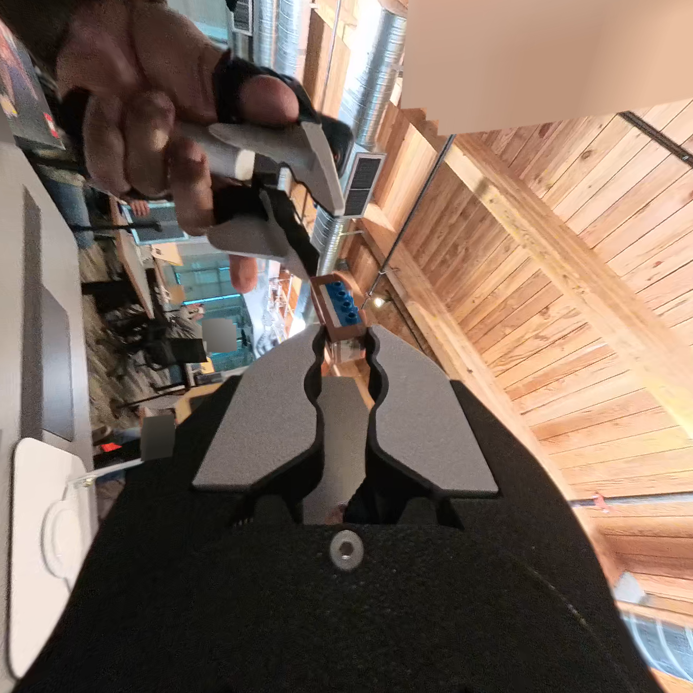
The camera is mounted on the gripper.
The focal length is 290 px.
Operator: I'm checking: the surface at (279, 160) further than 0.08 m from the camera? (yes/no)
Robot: Yes
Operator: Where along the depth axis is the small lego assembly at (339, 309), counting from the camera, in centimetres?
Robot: About 14 cm
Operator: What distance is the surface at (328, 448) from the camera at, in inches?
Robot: About 24 in
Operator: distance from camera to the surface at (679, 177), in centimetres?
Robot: About 152 cm
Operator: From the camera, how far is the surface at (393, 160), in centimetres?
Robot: About 333 cm
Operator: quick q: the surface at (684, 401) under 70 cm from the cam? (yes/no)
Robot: No
